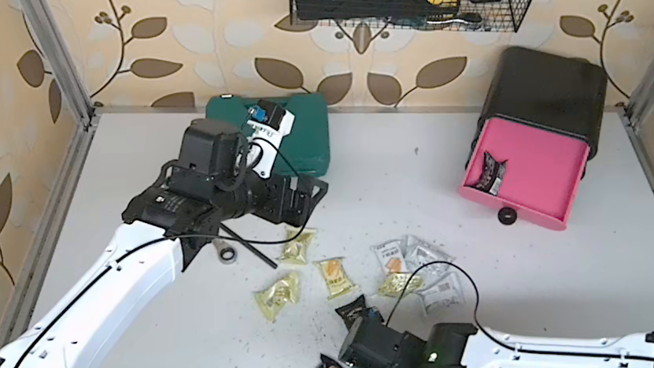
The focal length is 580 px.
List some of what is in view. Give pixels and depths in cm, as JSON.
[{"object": "white cookie packet orange print", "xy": [391, 254], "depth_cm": 99.3}]
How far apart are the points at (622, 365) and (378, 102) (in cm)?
84.8
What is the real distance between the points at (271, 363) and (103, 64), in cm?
69.4
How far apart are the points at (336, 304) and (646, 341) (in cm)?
53.8
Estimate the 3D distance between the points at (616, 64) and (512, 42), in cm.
23.1
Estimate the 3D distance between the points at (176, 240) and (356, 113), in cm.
76.1
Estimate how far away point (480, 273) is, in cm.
98.6
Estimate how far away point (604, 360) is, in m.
0.490
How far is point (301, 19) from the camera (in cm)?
90.2
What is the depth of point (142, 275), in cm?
52.1
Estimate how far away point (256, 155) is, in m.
0.720
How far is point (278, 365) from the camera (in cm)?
88.9
